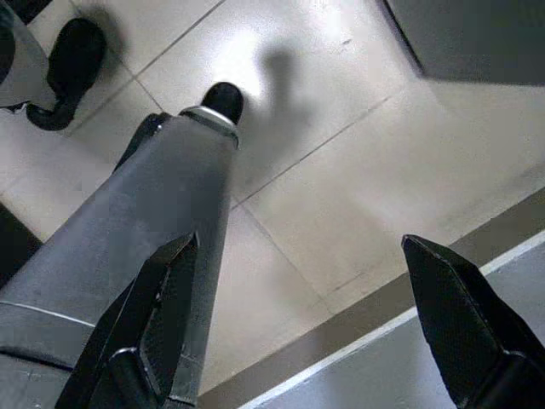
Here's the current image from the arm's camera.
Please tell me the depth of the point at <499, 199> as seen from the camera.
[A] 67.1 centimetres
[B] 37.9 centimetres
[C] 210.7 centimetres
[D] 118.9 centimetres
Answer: [A] 67.1 centimetres
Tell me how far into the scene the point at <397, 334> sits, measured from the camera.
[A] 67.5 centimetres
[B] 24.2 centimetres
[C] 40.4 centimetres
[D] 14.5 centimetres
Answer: [A] 67.5 centimetres
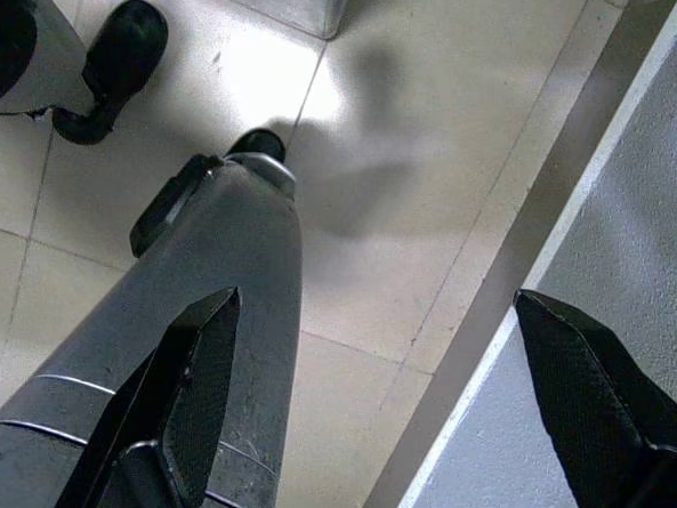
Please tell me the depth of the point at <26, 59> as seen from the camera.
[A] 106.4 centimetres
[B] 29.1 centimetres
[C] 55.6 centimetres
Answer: [B] 29.1 centimetres
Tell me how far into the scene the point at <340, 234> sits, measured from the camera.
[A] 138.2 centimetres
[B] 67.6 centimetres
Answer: [B] 67.6 centimetres
